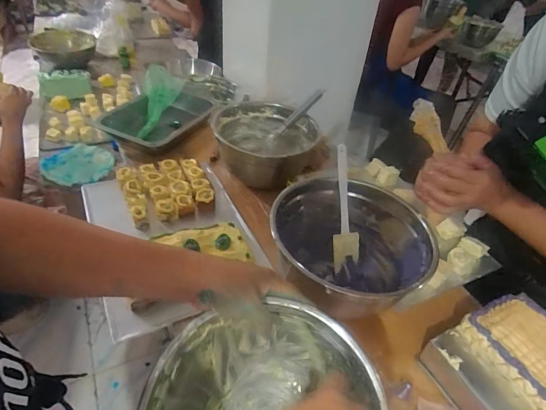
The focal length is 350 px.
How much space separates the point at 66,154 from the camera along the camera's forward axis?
1.03 m

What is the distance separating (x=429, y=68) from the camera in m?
2.15

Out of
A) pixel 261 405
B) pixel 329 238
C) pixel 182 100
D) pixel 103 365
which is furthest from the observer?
pixel 103 365

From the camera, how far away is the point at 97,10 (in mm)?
1655

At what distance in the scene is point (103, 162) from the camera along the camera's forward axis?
0.99 metres

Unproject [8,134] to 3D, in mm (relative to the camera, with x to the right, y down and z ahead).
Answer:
(-816, -217, 1089)

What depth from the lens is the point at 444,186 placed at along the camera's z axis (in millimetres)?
547

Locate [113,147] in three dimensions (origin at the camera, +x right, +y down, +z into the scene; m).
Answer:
(-0.475, -0.170, 1.052)

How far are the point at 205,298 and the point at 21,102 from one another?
1.13 metres

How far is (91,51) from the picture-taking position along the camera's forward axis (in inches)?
57.03

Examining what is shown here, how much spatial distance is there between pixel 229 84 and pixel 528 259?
38.01 inches

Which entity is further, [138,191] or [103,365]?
[103,365]

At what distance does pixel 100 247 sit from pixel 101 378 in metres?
1.10

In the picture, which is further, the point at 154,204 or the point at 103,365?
the point at 103,365

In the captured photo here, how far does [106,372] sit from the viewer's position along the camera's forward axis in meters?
1.19

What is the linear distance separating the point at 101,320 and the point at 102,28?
4.354ft

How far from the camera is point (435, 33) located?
5.993 ft

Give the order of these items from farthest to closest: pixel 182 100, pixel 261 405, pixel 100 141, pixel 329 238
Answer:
pixel 100 141, pixel 182 100, pixel 329 238, pixel 261 405

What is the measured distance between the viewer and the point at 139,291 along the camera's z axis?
0.32m

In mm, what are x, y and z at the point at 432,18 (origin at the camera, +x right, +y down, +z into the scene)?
(791, -928, 1753)

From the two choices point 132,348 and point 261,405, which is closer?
point 261,405

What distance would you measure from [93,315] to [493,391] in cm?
127.6

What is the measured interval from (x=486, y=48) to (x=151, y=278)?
2.12 m
